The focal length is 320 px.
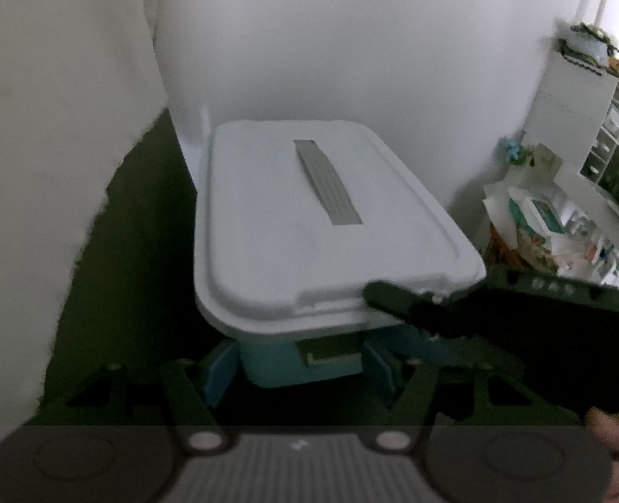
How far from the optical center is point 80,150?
0.149m

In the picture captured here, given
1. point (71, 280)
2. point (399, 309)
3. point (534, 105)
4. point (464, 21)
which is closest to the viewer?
point (71, 280)

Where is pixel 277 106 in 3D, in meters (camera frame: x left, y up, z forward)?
(0.047, 0.220, 0.446)

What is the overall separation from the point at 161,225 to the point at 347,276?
0.182 meters

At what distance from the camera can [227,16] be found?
0.345m

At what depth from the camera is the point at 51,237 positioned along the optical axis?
0.117m

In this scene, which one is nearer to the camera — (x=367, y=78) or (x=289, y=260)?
(x=289, y=260)

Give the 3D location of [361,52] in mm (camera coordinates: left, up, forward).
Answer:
(-77, 291, 397)

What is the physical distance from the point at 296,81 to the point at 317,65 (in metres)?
0.039

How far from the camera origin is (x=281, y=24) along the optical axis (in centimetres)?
36.3

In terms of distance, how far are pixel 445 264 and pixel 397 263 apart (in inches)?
1.48

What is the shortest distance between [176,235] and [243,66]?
0.274 m

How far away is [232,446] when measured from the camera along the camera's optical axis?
0.053 m

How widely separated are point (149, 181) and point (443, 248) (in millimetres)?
253

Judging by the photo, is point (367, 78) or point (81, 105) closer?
point (81, 105)

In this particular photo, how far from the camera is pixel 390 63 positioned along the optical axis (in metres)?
0.407

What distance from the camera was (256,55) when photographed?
1.284 feet

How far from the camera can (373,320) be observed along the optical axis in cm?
18.5

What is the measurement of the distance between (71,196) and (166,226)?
144 millimetres

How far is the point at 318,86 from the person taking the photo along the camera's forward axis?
1.409 feet

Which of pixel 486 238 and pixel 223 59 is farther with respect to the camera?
pixel 486 238

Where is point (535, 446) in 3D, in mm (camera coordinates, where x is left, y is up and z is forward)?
(-48, -40, 45)

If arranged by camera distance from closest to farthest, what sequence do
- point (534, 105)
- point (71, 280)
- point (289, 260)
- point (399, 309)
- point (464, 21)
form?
point (71, 280) < point (399, 309) < point (289, 260) < point (464, 21) < point (534, 105)
